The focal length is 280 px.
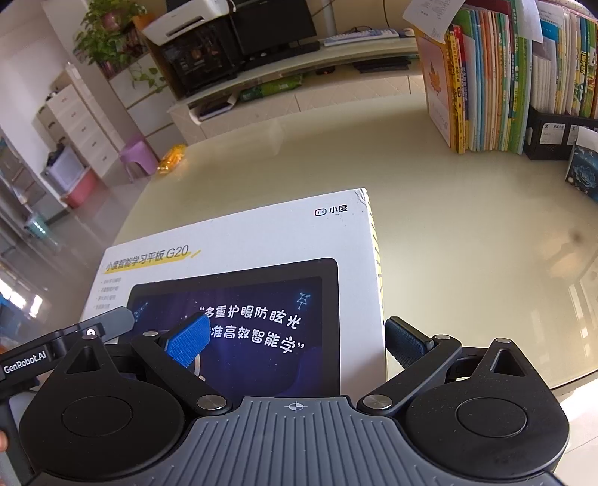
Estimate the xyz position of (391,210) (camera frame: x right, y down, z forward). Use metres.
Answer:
(0.133, -0.065, 0.370)

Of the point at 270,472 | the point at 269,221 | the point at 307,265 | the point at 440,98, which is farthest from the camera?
the point at 440,98

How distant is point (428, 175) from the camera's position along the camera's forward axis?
1.274ft

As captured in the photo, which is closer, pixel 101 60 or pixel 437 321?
pixel 437 321

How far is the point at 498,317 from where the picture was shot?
0.240 meters

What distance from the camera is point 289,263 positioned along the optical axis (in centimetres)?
14.3

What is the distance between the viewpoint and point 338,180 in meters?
0.440

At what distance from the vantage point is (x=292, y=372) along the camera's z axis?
0.115 meters

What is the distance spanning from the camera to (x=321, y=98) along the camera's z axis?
1172 mm

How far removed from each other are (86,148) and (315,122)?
261.2cm

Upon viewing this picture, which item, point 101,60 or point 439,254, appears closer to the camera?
point 439,254

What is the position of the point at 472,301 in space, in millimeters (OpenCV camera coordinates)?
(195, 49, 262)

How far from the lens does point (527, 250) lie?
0.869 ft

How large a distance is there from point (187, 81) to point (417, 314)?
1663 millimetres

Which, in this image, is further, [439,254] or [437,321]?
[439,254]

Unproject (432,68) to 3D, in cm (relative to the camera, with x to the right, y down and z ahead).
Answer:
(22.8, -31.5, 34.8)

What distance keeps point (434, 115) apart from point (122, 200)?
79.60 inches

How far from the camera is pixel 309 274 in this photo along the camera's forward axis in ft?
0.446

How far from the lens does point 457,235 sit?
1.029ft

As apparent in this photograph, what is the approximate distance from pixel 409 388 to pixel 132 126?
2.123m

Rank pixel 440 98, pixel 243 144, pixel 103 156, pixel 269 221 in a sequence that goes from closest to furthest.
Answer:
pixel 269 221 → pixel 440 98 → pixel 243 144 → pixel 103 156

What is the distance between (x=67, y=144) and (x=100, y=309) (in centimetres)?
276.3

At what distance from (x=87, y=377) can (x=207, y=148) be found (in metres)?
0.730
